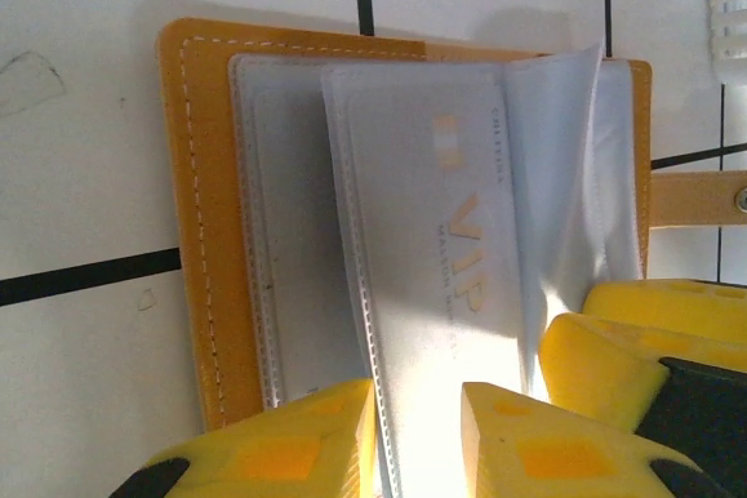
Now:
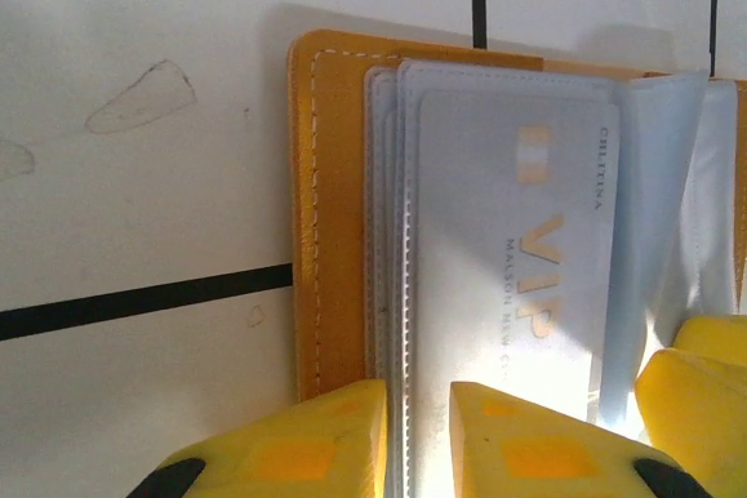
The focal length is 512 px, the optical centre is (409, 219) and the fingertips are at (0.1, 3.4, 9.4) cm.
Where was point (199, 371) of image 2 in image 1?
[87, 356]
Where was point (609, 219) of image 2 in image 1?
[509, 192]
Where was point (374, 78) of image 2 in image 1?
[239, 61]
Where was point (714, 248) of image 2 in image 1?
[617, 219]
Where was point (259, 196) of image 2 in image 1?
[140, 183]
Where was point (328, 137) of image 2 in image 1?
[202, 122]
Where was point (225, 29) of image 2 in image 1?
[92, 19]
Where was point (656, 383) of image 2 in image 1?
[554, 344]
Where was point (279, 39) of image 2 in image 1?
[149, 28]
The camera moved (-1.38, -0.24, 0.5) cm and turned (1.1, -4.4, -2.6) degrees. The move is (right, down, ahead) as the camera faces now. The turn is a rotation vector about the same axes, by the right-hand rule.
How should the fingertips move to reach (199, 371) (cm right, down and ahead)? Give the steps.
In image 1: (87, 356)
Lens distortion: small
Without the rotation = (87, 356) rotated by (-1.1, 4.4, 2.6) degrees = (132, 347)
Parallax in x = 132 - 199 = -67 px
Pixels from centre = 132 - 409 = -277 px
Depth = (focal length * move right - pixels from centre * move ahead) / parallax = (512 * (-1.38) - (-277) * 0.5) / (-67) = (-706.56 - (-138.5)) / (-67) = -568.06 / (-67) = 8.5 cm
Right of the camera = (x - centre x) * depth / focal length = (199 - 409) * 8.5 / 512 = -3.5 cm
Down from the camera = (y - centre y) * depth / focal length = (371 - 219) * 8.5 / 512 = 2.5 cm
Offset = (right, down, depth) - fingertips = (-3.5, 2.5, 8.5) - (0.1, 3.4, 9.4) = (-3.6, -0.9, -0.9) cm
Between the fingers? maybe
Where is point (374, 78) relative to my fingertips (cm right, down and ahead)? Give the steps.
In image 1: (239, 61)
Lens distortion: small
Without the rotation = (239, 61) rotated by (-1.1, 4.4, 2.6) degrees = (289, 69)
Parallax in x = 289 - 374 = -85 px
Pixels from centre = 289 - 409 = -120 px
Depth = (focal length * move right - pixels from centre * move ahead) / parallax = (512 * (-1.38) - (-120) * 0.5) / (-85) = (-706.56 - (-60)) / (-85) = -646.56 / (-85) = 7.6 cm
Right of the camera = (x - centre x) * depth / focal length = (374 - 409) * 7.6 / 512 = -0.5 cm
Down from the camera = (y - centre y) * depth / focal length = (78 - 219) * 7.6 / 512 = -2.1 cm
Offset = (right, down, depth) - fingertips = (-0.5, -2.1, 7.6) - (0.1, 3.4, 9.4) = (-0.6, -5.5, -1.8) cm
Between the fingers? no
